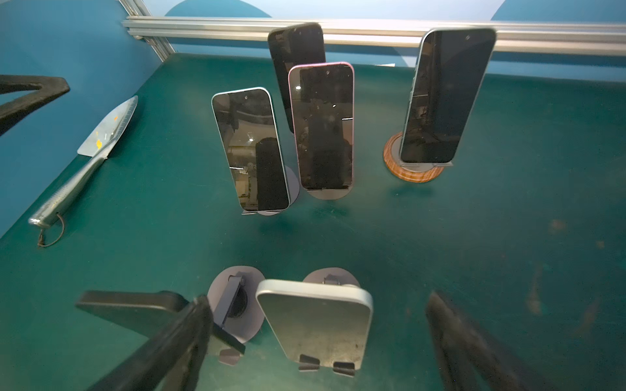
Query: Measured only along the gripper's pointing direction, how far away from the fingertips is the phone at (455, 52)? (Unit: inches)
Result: 7.7in or so.
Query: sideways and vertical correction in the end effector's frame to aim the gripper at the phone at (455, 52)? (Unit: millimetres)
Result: Go 148mm to the right and 96mm up.
